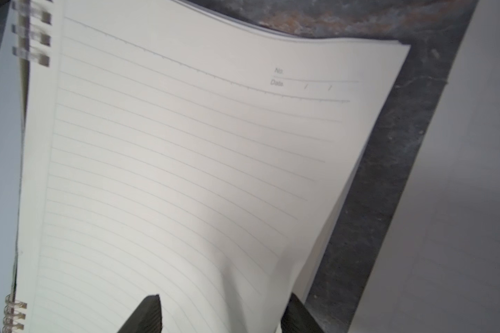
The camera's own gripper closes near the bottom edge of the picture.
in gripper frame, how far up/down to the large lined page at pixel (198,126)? 0.056 metres up.
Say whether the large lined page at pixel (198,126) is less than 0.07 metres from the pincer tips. No.
